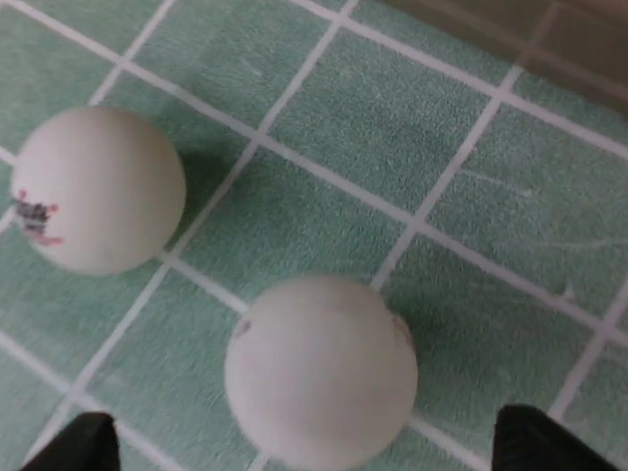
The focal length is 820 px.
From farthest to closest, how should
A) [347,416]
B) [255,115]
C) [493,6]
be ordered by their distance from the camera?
[255,115] → [493,6] → [347,416]

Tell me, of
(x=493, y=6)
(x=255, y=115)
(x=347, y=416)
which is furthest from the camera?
(x=255, y=115)

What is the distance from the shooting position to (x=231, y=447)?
0.198 metres

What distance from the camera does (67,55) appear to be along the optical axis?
0.251 meters

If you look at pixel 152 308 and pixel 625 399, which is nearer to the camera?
pixel 625 399

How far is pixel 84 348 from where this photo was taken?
0.703 ft

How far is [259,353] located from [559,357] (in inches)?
2.78

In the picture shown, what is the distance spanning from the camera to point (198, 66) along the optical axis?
0.242 meters

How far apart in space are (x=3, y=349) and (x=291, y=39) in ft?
0.392

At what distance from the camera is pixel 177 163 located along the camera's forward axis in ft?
0.687

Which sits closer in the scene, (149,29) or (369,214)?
(369,214)

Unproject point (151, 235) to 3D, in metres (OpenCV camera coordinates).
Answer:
(-0.041, 0.000, 0.206)

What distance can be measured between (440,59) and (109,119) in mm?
92

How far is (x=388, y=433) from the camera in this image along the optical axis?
0.175 m

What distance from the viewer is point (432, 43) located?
23.1cm

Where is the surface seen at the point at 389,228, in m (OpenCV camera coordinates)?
(0.020, -0.002, 0.212)

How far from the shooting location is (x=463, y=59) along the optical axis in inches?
8.97

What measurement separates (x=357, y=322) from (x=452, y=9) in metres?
0.094

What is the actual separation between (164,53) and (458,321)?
11.9 cm

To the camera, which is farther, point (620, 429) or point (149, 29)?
point (149, 29)

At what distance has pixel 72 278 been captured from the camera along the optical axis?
22.3 cm

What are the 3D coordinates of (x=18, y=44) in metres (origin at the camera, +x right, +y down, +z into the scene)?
(-0.093, -0.060, 0.256)

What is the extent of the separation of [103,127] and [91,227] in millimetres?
25
